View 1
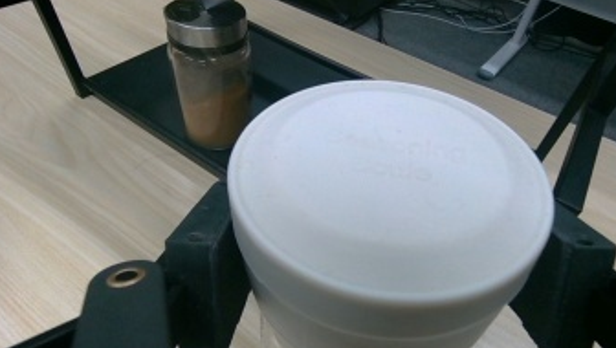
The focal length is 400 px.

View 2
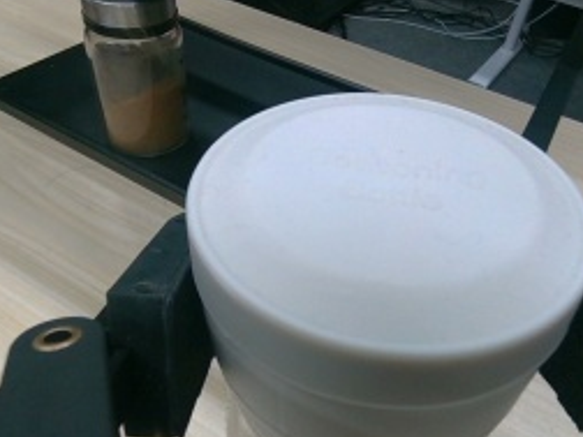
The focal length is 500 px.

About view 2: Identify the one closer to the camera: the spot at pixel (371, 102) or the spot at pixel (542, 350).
the spot at pixel (542, 350)

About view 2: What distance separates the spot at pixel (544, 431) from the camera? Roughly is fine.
10 inches.

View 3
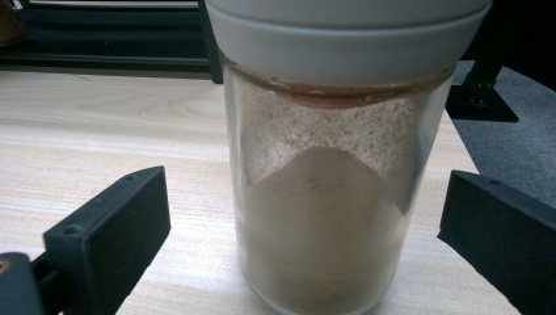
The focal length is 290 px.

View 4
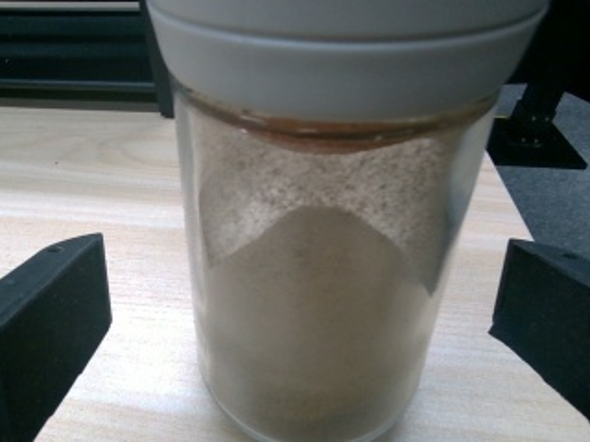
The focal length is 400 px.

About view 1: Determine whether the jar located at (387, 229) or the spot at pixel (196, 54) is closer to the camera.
The jar located at (387, 229) is closer to the camera.

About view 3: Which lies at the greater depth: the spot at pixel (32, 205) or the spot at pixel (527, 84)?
The spot at pixel (527, 84) is the farther one.

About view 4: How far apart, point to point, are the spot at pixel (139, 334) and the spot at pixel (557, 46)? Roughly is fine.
approx 51 inches

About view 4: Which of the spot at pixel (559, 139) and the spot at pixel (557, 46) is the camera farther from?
That's the spot at pixel (559, 139).

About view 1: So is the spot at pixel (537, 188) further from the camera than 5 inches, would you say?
no

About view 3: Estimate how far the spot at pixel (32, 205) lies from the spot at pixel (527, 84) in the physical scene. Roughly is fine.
Somewhere around 72 inches.

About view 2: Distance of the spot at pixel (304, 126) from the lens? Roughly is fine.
Roughly 3 inches from the viewpoint.

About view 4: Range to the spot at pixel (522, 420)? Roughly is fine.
6 inches, roughly.

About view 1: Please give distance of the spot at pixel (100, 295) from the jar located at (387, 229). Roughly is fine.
Just about 2 inches.

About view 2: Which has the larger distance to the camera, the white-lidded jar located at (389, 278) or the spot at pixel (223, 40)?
It's the spot at pixel (223, 40).

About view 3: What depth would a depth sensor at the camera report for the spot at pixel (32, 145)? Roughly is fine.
Roughly 9 inches.

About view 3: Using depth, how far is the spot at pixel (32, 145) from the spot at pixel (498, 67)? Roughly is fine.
55 inches

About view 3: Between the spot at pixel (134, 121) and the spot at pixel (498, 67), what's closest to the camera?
It's the spot at pixel (134, 121).

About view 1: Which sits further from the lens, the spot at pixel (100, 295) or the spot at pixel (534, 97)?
That would be the spot at pixel (534, 97).

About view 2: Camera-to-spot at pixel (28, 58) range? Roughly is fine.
Depth: 20 inches.

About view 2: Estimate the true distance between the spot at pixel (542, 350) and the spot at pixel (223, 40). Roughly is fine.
approx 21 inches

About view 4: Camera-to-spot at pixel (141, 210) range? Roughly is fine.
The spot at pixel (141, 210) sits about 9 inches away.

